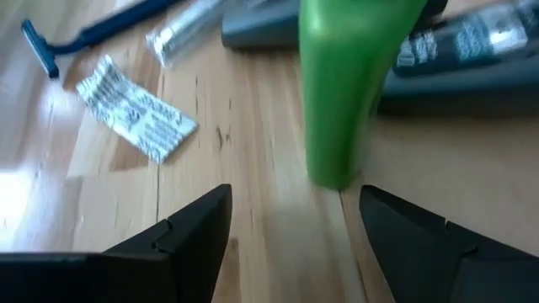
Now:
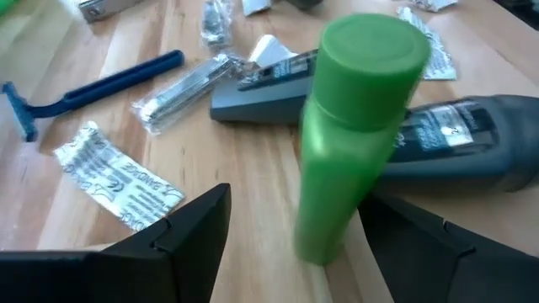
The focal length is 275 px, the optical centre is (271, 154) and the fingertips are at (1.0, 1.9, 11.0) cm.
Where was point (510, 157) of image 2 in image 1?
out of view
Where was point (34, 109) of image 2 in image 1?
[54, 49]
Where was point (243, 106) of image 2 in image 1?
[256, 28]
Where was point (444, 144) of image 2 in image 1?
[487, 51]
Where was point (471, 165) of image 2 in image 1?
[516, 73]
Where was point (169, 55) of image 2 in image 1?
out of view
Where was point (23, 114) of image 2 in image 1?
[43, 52]
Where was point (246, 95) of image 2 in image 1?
[258, 15]
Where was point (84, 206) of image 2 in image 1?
[106, 136]
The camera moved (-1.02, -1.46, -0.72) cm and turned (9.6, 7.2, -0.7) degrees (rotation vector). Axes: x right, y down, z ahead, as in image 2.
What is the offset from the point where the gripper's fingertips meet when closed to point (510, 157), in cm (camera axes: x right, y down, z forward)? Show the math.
In image 1: out of view, so can't triangulate
Depth by eye ≈ 11.6 cm
Right of the camera ≈ 10.3 cm
Down from the camera ≈ 0.1 cm
Offset = (right, down, depth) - fingertips = (10.3, 0.1, 11.6) - (1.0, 1.9, 11.0) = (9.3, -1.8, 0.6) cm
Is that point where the fingertips would close? no
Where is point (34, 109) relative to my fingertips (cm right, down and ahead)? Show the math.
In image 1: (54, 49)
Lens distortion: small
Without the rotation = (54, 49) rotated by (-9.6, -7.2, 0.7) degrees = (7, 87)
Shift in x = 7 - 34 = -27 px
Pixels from centre = 7 - 271 = -264 px
Depth = (focal length · move right - pixels from centre · move ahead) / shift = (275 · (-1.02) - (-264) · (-0.72)) / (-27) = (-280.5 - 190.08) / (-27) = -470.58 / (-27) = 17.4 cm
Right of the camera ≈ -15.3 cm
Down from the camera ≈ -2.9 cm
Offset = (right, down, depth) - fingertips = (-15.3, -2.9, 17.4) - (1.0, 1.9, 11.0) = (-16.3, -4.8, 6.4) cm
Is that point where the fingertips would close? no
